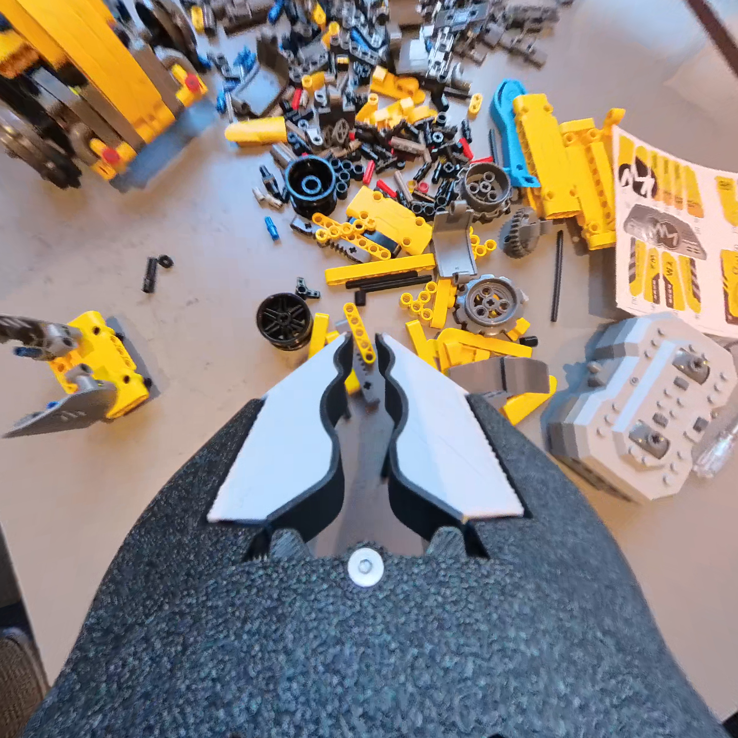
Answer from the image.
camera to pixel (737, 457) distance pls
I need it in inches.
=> about 7.8in
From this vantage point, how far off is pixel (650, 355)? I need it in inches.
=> about 6.6in
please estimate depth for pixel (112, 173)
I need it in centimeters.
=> about 18.4cm
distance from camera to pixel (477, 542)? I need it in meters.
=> about 0.060m
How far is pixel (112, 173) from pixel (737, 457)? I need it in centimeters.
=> about 42.4cm
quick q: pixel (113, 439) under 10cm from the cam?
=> no
